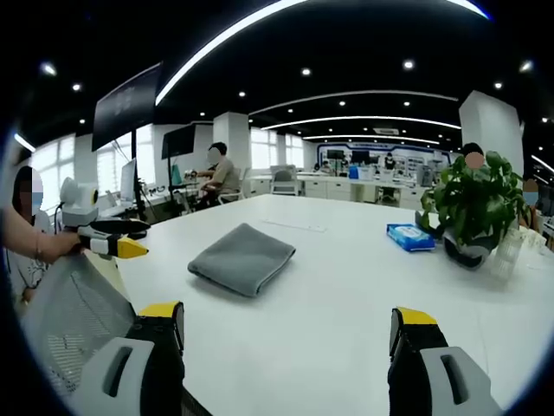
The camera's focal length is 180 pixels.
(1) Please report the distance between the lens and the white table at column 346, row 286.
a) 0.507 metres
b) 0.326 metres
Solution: b) 0.326 metres
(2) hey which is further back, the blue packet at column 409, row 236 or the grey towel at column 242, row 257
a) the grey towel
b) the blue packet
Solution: b) the blue packet
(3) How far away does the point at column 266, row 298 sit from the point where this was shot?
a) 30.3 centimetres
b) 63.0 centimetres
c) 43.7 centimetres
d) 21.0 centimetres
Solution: a) 30.3 centimetres
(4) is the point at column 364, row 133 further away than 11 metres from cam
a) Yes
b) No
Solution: b) No
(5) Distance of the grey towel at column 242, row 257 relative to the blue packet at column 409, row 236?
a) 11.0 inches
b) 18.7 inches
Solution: b) 18.7 inches
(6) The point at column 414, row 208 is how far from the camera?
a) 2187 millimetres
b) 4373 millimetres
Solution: a) 2187 millimetres
